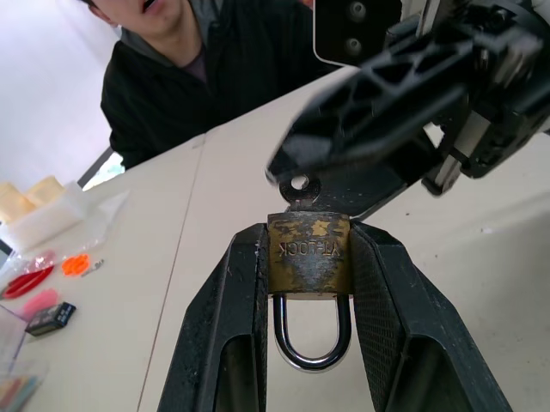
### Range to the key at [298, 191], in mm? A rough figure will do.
approx. 114 millimetres

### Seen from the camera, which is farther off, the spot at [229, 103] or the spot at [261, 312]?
the spot at [229, 103]

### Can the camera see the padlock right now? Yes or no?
yes

